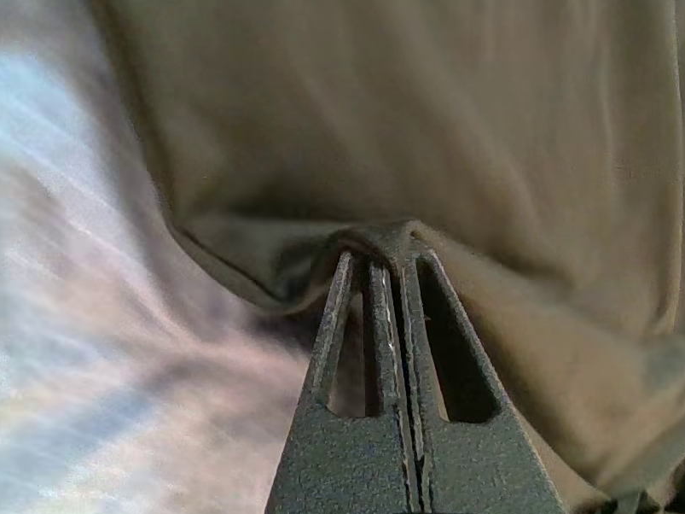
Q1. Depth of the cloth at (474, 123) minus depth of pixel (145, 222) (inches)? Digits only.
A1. 0.9

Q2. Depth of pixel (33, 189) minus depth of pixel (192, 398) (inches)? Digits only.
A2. -1.4

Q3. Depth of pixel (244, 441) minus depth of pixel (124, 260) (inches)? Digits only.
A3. 1.3

